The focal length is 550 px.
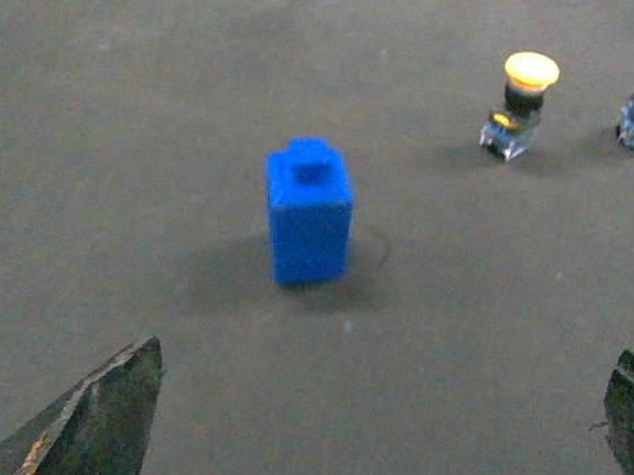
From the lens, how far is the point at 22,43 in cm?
56.4

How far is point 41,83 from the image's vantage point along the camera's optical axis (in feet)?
1.689

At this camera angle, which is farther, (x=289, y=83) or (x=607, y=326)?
(x=289, y=83)

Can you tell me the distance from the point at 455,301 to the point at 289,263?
11.0 cm

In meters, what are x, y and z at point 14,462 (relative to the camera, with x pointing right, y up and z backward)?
(-0.038, -0.028, -0.070)

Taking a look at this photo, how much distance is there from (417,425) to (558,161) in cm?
27.7

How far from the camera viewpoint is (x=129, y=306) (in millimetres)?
339

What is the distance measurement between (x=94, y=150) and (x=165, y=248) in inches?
5.11

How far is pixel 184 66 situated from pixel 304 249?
11.89 inches

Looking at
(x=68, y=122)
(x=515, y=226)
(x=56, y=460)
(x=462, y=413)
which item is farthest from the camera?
(x=68, y=122)

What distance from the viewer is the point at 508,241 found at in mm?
388

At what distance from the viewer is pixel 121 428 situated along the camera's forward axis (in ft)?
0.289

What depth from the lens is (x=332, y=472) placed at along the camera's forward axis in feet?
0.897

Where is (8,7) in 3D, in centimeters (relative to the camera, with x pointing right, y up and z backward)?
(-33.8, 25.4, -62.0)

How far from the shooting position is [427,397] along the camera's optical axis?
302 mm

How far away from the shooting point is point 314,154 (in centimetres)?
30.6

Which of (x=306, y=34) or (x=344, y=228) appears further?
(x=306, y=34)

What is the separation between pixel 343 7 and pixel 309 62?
147mm

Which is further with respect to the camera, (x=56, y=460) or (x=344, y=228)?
(x=344, y=228)

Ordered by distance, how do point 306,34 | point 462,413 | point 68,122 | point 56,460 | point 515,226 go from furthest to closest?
point 306,34 > point 68,122 > point 515,226 > point 462,413 > point 56,460

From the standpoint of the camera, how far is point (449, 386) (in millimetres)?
307

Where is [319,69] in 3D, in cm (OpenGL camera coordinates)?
(0.2, 16.8, -55.1)

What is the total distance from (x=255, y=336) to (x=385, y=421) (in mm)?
91
